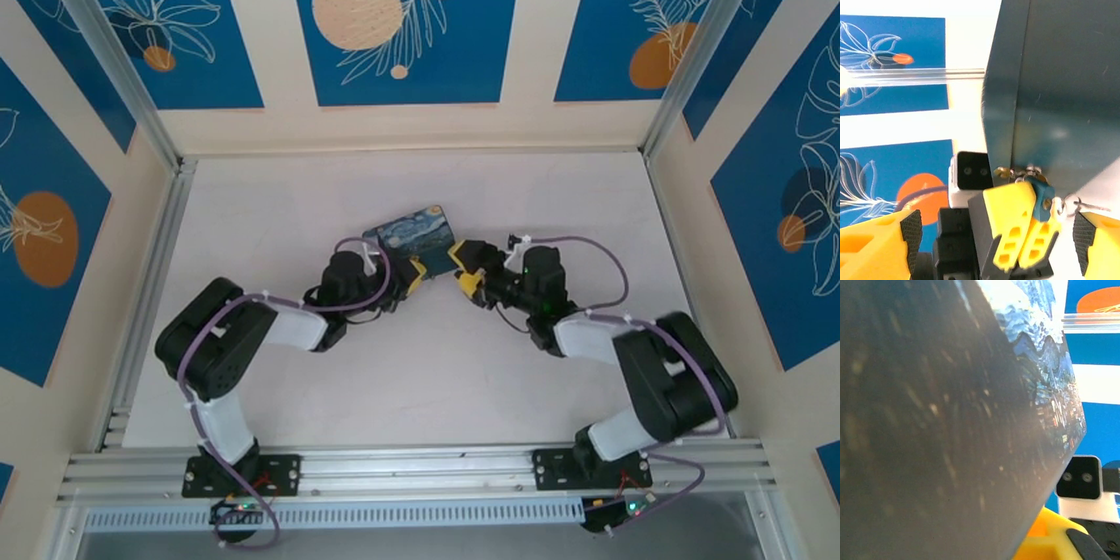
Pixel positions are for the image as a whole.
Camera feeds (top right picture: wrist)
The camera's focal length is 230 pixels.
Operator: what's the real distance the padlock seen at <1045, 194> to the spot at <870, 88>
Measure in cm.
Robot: 80.6 cm
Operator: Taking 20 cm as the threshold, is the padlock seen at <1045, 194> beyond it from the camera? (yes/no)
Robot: No
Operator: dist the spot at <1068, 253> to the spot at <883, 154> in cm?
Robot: 63.8 cm
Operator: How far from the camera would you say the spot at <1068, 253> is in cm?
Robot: 30.7 cm
